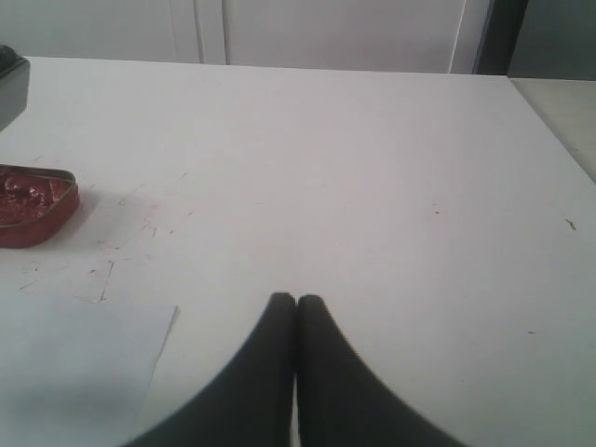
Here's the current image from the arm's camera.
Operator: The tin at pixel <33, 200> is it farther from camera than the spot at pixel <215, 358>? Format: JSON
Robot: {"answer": true}
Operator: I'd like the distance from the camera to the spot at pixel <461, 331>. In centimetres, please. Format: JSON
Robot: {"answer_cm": 31.0}
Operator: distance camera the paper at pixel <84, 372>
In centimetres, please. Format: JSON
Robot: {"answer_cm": 28.7}
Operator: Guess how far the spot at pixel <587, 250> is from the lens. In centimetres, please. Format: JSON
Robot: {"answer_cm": 37.4}
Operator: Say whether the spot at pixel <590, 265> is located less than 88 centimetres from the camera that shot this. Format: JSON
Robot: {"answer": true}
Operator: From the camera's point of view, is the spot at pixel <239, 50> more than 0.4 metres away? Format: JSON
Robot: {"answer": true}
